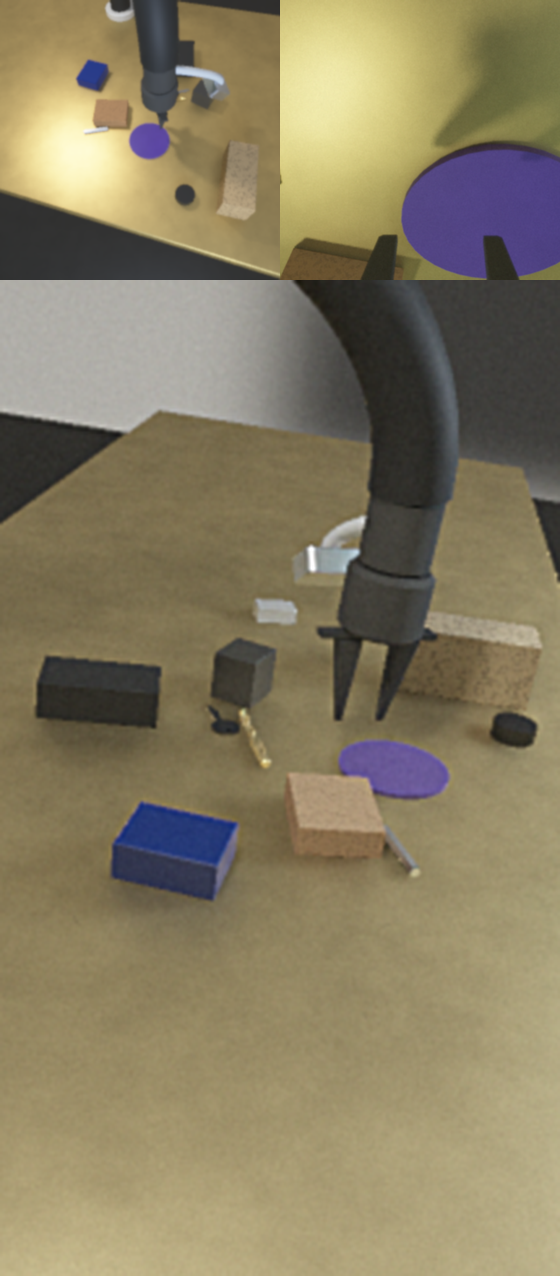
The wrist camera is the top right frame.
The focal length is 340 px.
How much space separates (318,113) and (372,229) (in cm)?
7.0

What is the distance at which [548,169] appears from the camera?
5.49 inches

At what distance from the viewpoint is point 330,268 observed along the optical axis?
0.19 metres

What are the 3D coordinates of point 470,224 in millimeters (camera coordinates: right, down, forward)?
(24, 41, 163)

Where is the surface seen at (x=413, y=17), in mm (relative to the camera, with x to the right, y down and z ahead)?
(-2, -40, 112)

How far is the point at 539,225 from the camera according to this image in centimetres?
16.0

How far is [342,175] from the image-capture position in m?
0.16

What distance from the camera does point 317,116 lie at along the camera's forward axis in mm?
139

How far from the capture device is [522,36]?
0.11m

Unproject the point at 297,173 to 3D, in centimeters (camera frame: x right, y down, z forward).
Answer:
(-5.5, 1.5, 15.8)

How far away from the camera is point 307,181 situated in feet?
0.53

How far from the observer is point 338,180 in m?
0.16

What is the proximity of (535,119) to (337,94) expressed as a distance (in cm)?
7.7

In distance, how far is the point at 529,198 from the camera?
0.15 m
